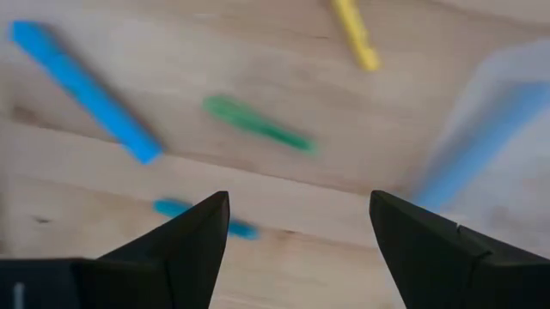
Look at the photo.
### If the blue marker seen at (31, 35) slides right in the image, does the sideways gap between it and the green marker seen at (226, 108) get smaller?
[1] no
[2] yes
[2]

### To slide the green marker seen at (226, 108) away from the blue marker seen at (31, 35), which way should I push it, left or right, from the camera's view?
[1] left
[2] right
[2]

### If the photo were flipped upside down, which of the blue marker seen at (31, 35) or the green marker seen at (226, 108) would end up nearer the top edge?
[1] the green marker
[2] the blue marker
[1]

